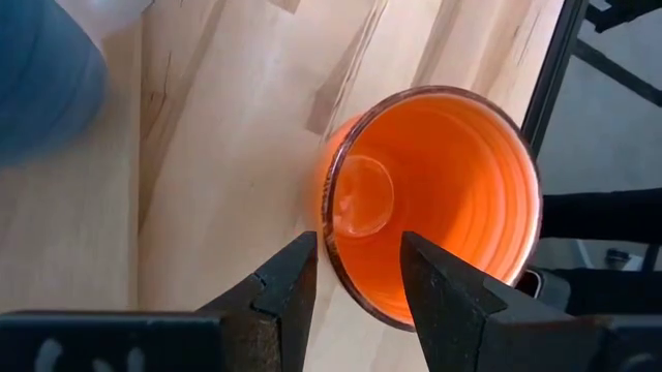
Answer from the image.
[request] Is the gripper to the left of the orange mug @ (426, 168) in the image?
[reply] Yes
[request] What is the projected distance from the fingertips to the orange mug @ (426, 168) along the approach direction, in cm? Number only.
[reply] 7.4
